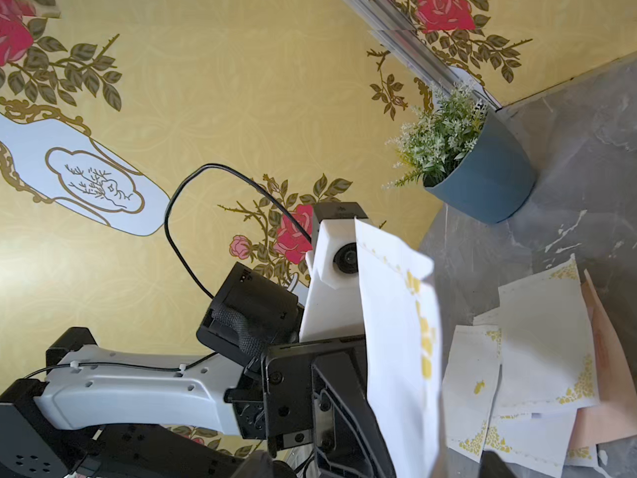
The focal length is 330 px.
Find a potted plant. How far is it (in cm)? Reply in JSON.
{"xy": [459, 150], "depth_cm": 45.4}
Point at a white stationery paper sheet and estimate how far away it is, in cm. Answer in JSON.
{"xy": [472, 370], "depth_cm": 42.5}
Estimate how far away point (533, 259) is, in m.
0.438
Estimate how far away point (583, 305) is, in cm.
33.9
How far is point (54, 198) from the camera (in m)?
0.616
